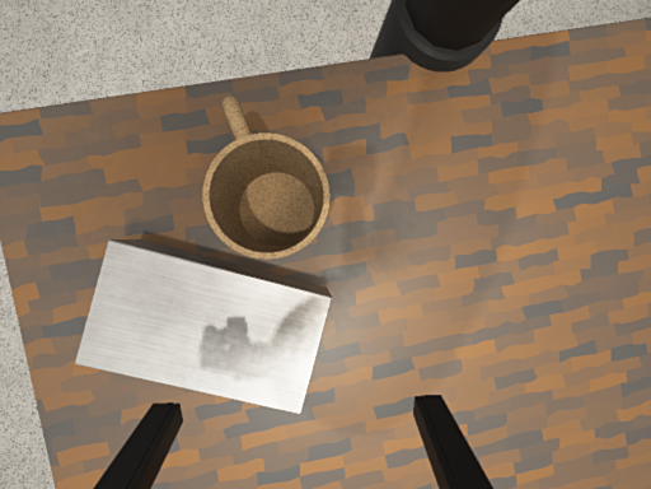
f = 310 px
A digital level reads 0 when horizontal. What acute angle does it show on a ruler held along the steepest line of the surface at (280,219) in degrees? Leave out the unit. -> 0
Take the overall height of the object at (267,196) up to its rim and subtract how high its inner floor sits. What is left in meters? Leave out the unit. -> 0.078
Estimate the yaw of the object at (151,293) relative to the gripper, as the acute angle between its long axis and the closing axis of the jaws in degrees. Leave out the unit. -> 16
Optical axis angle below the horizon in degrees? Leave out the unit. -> 85
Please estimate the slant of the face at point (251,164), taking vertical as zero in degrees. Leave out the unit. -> 1
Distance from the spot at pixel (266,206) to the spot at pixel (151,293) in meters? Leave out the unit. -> 0.102
